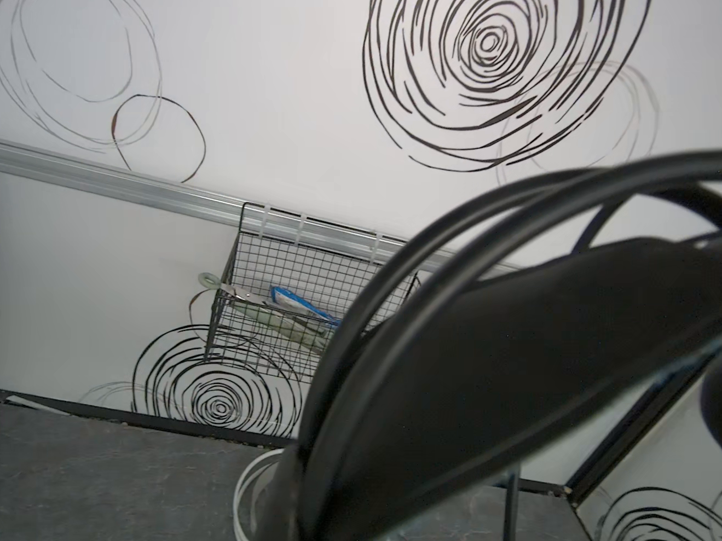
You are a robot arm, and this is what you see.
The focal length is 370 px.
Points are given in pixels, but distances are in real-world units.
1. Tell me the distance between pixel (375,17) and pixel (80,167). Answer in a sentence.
From pixel (375,17) to pixel (80,167) it is 39.7cm.
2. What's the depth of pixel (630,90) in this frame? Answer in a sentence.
The estimated depth of pixel (630,90) from the camera is 49.5cm.
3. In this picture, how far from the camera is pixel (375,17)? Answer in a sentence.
Pixel (375,17) lies at roughly 41.5cm from the camera.
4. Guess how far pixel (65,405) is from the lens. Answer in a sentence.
Pixel (65,405) is at a depth of 60.7cm.
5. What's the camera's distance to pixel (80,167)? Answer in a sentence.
The depth of pixel (80,167) is 41.2cm.
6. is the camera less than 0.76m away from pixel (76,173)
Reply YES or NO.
YES
